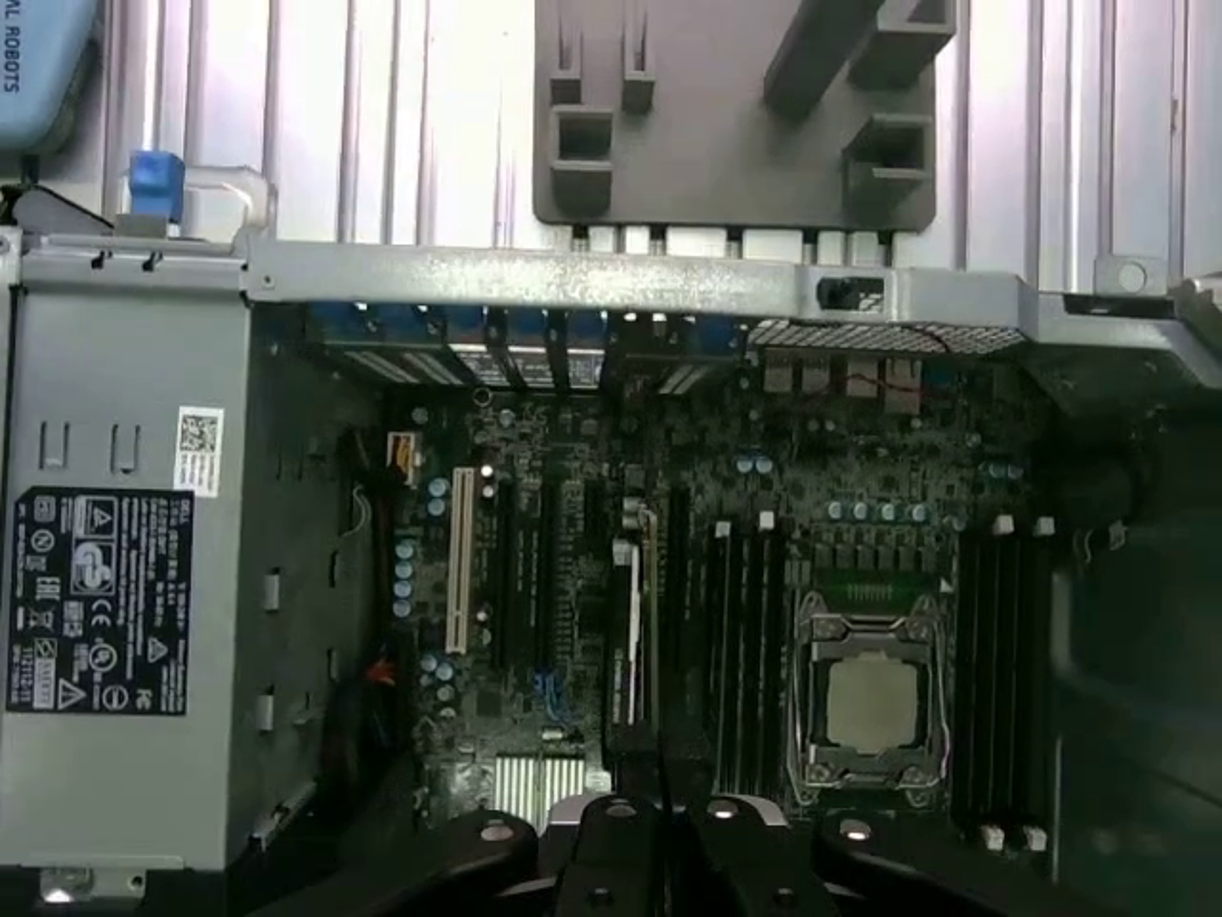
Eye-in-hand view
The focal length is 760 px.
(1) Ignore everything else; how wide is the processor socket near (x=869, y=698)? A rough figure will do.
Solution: Approx. 7 cm.
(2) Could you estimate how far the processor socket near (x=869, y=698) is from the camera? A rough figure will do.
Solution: Approx. 36 cm.
